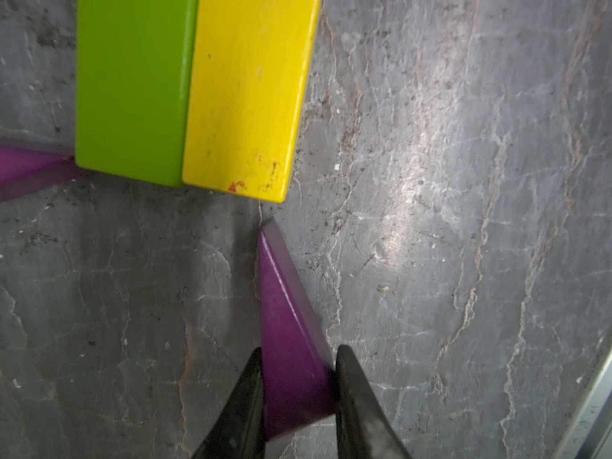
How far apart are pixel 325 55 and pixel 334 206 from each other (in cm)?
5.1

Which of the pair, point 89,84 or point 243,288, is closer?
point 89,84

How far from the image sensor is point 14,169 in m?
0.07

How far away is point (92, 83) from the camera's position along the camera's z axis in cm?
6.2

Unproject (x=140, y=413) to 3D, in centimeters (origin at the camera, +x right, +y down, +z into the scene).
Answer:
(-7.9, 8.2, 12.4)

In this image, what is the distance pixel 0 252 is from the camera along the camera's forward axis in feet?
0.34

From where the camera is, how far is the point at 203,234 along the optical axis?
10.3cm

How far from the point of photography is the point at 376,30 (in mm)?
87

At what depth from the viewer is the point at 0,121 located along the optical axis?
9.2 centimetres

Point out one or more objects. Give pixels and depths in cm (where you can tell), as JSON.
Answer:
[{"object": "green brick", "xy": [130, 87], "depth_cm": 6.3}, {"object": "purple wedge", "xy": [290, 325]}, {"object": "yellow brick", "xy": [246, 100], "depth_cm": 6.4}]

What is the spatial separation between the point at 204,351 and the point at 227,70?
10.7cm

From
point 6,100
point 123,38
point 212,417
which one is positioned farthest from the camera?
point 212,417

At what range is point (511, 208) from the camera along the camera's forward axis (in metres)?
0.10

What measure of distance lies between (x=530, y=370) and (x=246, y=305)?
0.432ft

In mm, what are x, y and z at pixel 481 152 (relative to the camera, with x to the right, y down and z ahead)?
(66, -27, 97)

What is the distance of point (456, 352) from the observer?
118 mm

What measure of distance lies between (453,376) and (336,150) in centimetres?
10.9

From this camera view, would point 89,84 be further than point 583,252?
No
